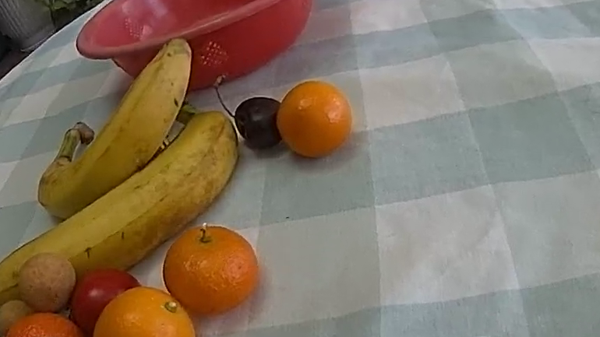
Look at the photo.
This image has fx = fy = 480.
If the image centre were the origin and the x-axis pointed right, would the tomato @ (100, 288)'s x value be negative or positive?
negative
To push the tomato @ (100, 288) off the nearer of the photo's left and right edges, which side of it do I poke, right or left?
right
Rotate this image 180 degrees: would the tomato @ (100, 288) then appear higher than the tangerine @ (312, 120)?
yes
